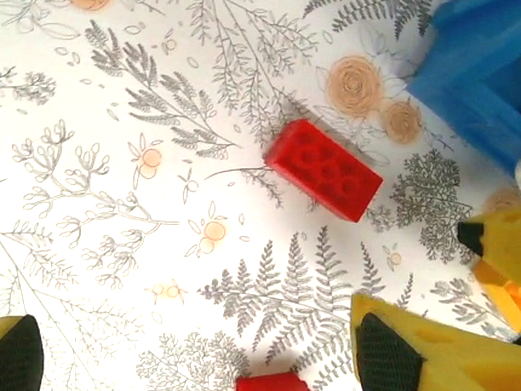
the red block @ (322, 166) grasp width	4 centimetres
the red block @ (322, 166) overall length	7 centimetres
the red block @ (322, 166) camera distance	28 centimetres
